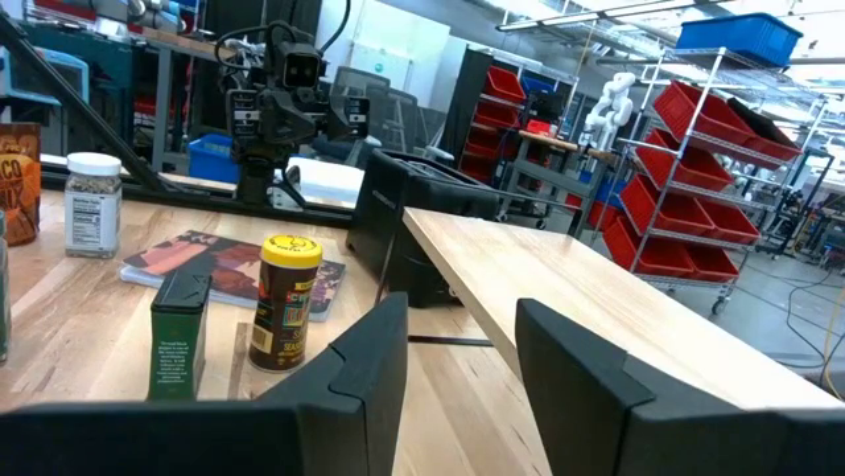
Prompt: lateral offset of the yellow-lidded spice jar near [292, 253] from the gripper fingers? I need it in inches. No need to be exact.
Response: 5 inches left.

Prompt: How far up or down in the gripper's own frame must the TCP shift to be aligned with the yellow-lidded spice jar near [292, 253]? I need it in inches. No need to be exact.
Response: 3 inches down.

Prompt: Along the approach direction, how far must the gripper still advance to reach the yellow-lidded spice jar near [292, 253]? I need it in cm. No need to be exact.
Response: ~21 centimeters.

